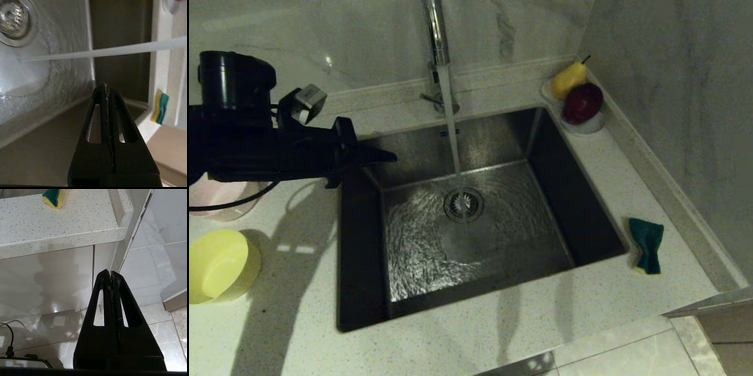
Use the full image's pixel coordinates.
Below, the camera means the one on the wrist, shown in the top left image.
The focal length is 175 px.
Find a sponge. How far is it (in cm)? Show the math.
Pixel: (160, 108)
Edge pixels: (156, 122), (163, 92)
Size in pixels = √((163 − 156)² + (122 − 92)²) = 31 px
True size ≈ 9.5 cm
Distance from the camera = focal length × true size / size in pixels = 175 × 9.5 / 31 = 53.6 cm
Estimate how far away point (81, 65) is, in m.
0.61
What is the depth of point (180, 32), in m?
0.50
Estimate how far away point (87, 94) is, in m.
0.65
